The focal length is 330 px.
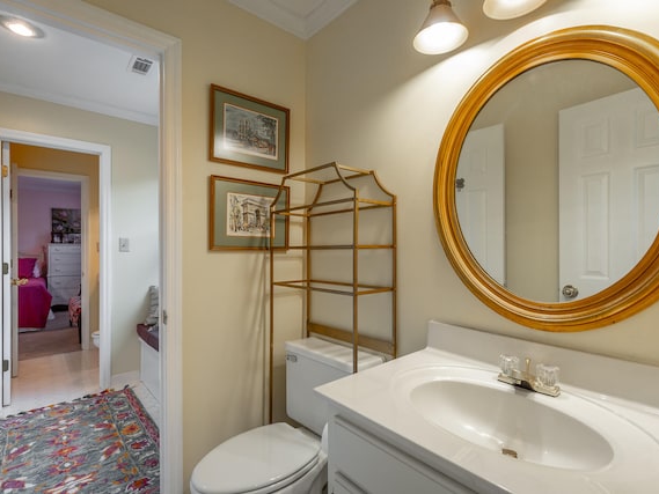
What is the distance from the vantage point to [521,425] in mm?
892

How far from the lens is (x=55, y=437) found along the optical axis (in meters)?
2.07

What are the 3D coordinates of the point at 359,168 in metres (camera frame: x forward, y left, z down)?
(1.58, -0.15, -0.38)

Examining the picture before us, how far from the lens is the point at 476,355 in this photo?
43.9 inches

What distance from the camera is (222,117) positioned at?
1.58m

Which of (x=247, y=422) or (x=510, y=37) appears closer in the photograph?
(x=510, y=37)

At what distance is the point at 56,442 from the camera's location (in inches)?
79.7

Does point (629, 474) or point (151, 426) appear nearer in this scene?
point (629, 474)

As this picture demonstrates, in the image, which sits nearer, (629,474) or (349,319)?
(629,474)

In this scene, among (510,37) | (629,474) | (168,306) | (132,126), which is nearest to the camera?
(629,474)

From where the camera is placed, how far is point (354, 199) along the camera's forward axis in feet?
4.24

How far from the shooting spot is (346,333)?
1.62 meters

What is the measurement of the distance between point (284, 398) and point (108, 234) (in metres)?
2.17

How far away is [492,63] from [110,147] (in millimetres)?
3039

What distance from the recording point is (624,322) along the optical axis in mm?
856

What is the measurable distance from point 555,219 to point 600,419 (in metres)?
0.54

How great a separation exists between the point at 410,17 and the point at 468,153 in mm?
668

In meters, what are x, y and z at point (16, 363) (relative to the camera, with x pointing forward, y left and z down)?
(2.93, 2.77, 1.04)

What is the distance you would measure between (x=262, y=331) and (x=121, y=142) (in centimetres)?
237

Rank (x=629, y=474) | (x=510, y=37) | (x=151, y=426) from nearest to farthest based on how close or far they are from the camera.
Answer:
(x=629, y=474) < (x=510, y=37) < (x=151, y=426)

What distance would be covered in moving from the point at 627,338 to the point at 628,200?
1.19 ft

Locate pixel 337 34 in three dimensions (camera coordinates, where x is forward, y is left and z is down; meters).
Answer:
(1.70, -0.04, -1.11)

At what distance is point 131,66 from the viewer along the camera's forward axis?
2.22 m
